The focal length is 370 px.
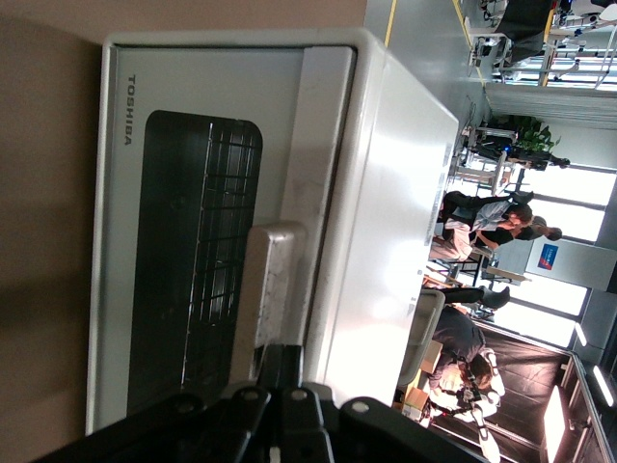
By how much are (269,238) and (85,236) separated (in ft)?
0.650

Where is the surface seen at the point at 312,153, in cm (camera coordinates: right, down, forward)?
(0.0, -3.4, 16.0)

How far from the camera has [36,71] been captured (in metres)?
0.222

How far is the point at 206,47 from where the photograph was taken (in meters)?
0.188

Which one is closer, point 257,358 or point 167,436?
point 167,436

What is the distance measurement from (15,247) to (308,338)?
7.93 inches

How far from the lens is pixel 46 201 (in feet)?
0.799

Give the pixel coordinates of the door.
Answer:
(184, 251)

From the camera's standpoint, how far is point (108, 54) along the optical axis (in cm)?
22.4

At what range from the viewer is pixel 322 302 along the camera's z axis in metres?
0.167

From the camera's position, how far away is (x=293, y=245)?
6.20 inches

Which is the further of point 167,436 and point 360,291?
point 360,291

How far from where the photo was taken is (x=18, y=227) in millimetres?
233

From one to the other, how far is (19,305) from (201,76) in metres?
0.196

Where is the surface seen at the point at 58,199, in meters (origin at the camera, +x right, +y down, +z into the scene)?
(-0.172, -0.022, 0.249)

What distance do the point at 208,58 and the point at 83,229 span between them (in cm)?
16.6

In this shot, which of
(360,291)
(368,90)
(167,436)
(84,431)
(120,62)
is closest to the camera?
(167,436)

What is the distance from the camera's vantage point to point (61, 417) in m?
0.290
